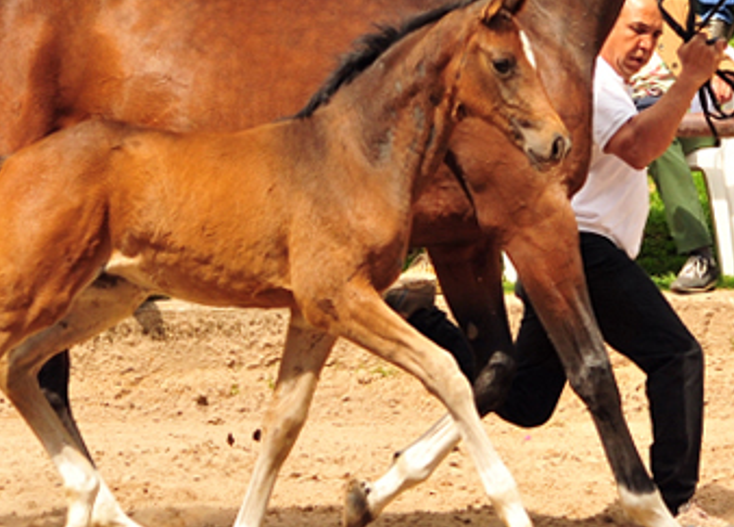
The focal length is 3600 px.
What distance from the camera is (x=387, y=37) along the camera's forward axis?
9.87 meters

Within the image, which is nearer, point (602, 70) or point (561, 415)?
point (602, 70)

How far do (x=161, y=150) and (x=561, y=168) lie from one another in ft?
4.38

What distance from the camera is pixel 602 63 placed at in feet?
37.3

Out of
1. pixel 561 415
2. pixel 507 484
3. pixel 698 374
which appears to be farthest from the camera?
pixel 561 415

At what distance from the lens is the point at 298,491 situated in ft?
40.5

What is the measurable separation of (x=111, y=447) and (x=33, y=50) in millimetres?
2914

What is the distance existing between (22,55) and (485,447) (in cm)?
245

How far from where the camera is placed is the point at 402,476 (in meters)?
10.3

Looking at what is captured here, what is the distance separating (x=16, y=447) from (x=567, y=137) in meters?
4.73

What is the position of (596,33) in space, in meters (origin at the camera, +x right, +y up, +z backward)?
(0.70, 0.71, -11.06)

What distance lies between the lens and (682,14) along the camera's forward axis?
55.3 ft

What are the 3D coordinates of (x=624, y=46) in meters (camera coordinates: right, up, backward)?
(0.82, 0.69, -11.47)

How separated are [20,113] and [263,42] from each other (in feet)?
2.53

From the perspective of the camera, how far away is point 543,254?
10.2 m

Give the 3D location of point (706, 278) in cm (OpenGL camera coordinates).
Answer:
(147, -7, -1566)

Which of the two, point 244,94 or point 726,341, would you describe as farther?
point 726,341

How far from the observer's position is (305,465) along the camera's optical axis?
13014 mm

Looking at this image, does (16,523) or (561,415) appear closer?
(16,523)

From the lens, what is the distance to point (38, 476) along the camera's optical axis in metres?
12.6

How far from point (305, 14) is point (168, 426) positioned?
3.67 metres

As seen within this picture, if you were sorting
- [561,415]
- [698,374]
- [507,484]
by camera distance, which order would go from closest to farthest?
[507,484]
[698,374]
[561,415]

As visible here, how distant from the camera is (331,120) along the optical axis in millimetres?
9713
